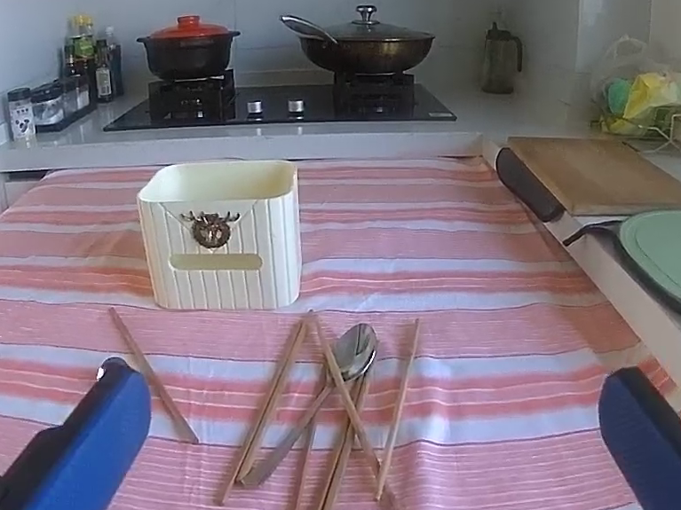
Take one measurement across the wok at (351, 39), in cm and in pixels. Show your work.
True span ≈ 29.7 cm
Edges: (300, 39), (433, 39)
Span in pixels = 433 − 300 = 133 px
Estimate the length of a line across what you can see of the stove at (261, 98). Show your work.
True span ≈ 70.5 cm
Edges: (143, 102), (431, 93)
Span in pixels = √((431 − 143)² + (102 − 93)²) = 288 px
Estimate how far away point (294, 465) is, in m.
0.36
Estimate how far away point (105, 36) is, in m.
1.36
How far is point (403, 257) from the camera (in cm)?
66.0
